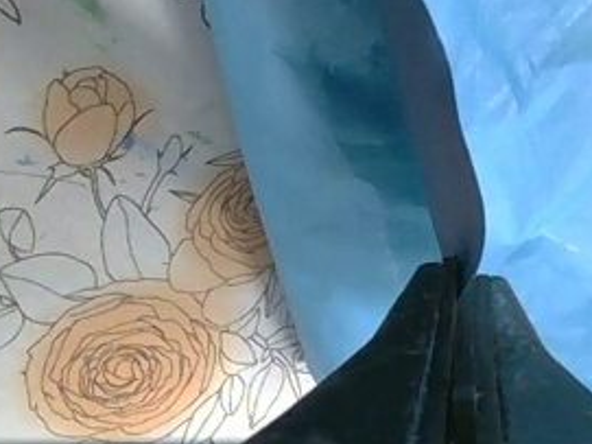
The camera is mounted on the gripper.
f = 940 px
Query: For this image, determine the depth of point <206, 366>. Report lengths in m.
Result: The camera is 0.215 metres from point <206, 366>.
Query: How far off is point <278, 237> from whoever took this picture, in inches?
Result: Its depth is about 6.7 inches.
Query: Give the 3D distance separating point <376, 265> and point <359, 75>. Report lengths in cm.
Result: Straight line: 3.3 centimetres.
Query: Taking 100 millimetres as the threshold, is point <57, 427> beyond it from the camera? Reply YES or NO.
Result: YES
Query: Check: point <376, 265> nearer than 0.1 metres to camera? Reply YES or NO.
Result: NO
